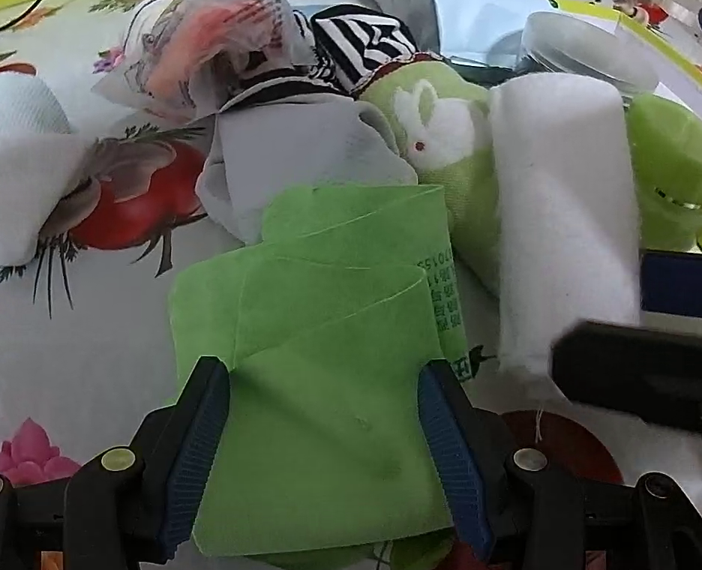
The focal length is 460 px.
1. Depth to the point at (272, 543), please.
101 millimetres
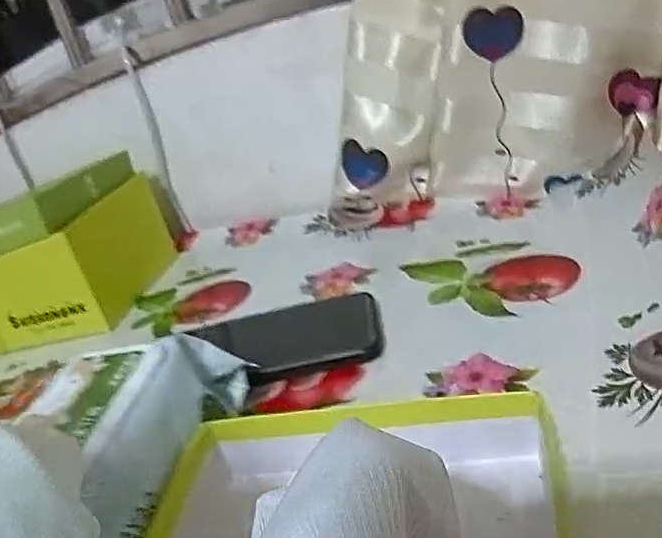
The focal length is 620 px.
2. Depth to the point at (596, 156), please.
477 millimetres
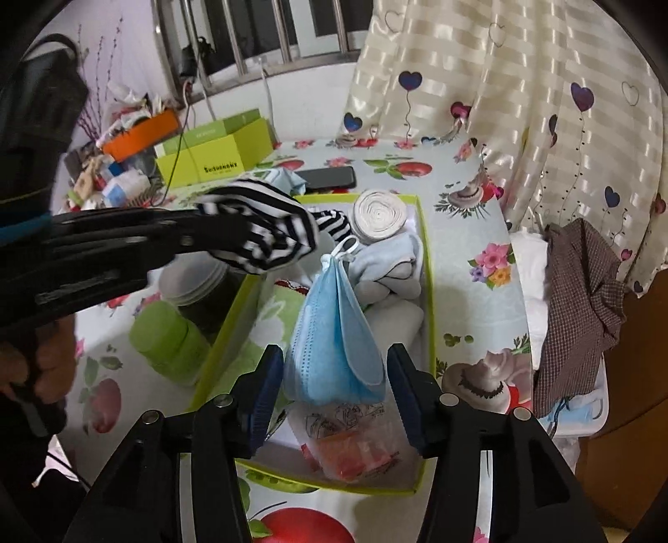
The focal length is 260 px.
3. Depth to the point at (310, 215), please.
150 millimetres
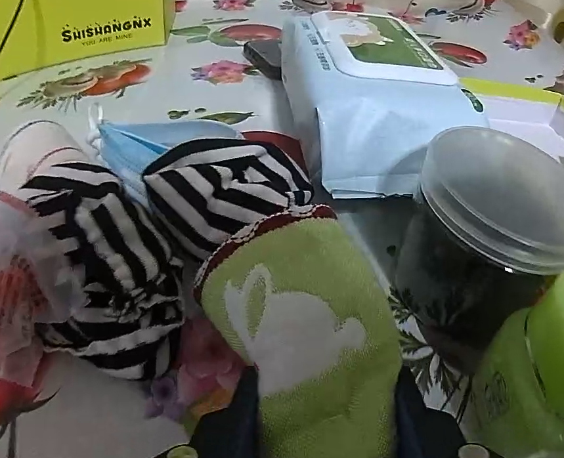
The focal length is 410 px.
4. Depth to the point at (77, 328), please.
119 millimetres
